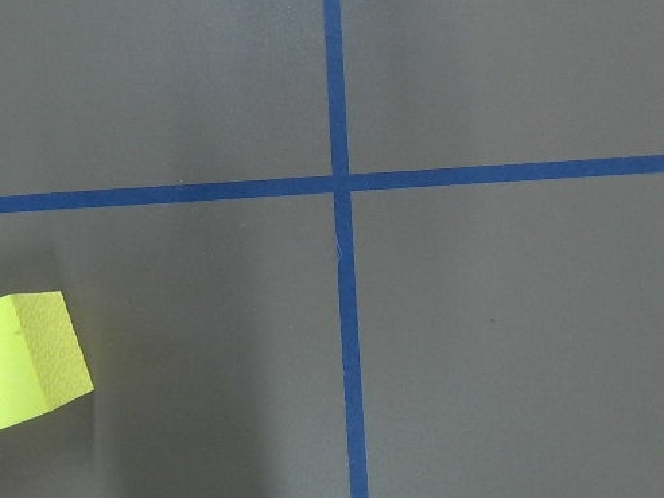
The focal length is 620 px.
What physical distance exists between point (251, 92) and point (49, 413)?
219 millimetres

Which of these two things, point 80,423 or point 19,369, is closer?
point 19,369

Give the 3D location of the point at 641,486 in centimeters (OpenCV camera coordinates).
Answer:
(17.3, 13.3, 35.8)

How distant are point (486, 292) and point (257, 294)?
13.0 cm

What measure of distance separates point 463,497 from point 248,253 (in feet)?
0.602

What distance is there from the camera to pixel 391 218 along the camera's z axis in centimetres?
35.7

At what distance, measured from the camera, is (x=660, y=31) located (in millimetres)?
362

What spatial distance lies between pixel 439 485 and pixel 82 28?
1.093 feet

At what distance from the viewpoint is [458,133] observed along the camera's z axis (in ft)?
1.177

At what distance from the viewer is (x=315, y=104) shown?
1.171ft

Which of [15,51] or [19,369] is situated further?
[15,51]

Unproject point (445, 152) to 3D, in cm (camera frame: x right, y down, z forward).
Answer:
(6.4, -5.5, 35.8)

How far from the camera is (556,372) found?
1.174 ft

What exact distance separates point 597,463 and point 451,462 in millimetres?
81

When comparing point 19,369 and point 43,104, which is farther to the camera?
point 43,104

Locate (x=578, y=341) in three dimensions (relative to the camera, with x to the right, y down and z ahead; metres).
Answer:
(0.139, 0.052, 0.358)

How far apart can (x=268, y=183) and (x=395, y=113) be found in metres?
0.083

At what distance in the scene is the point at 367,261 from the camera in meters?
0.356

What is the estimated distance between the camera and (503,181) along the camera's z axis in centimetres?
35.9

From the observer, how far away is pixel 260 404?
35.3 centimetres

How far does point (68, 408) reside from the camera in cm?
35.1
